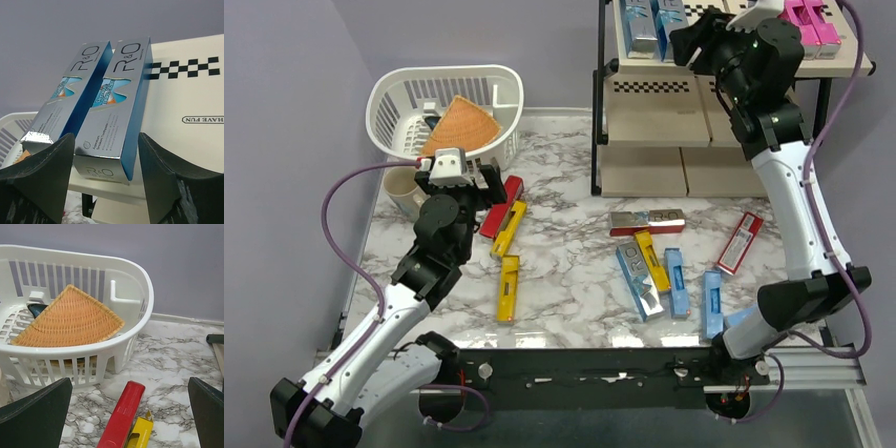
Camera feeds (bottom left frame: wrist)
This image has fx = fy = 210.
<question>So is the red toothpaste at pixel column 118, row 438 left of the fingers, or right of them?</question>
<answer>Left.</answer>
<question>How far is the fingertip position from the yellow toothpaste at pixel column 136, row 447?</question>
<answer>10.2 inches.</answer>
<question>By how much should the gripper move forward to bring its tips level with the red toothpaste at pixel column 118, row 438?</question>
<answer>1.8 inches.</answer>
